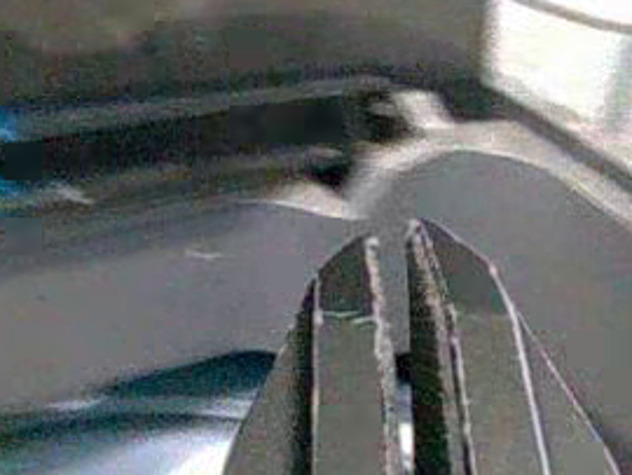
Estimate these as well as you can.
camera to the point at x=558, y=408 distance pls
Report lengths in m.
Around 0.08 meters

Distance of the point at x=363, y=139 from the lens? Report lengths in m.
Around 0.34 meters

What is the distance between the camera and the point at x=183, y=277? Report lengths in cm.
Around 33 centimeters

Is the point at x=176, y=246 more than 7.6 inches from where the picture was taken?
Yes

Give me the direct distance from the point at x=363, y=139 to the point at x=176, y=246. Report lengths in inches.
Around 3 inches

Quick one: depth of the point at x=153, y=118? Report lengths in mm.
Around 304 millimeters

